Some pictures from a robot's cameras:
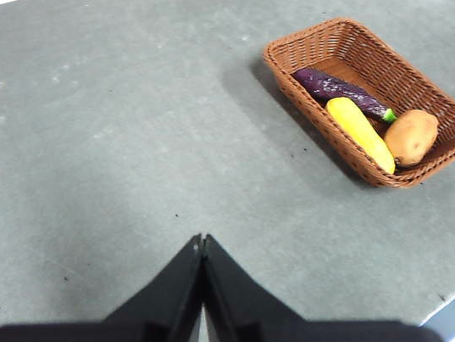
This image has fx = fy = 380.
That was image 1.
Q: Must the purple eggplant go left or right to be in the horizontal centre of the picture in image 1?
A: left
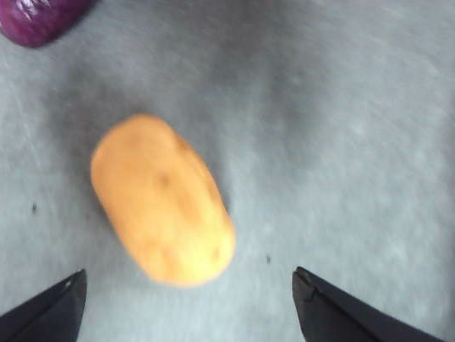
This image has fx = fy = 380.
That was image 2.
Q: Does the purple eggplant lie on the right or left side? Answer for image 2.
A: left
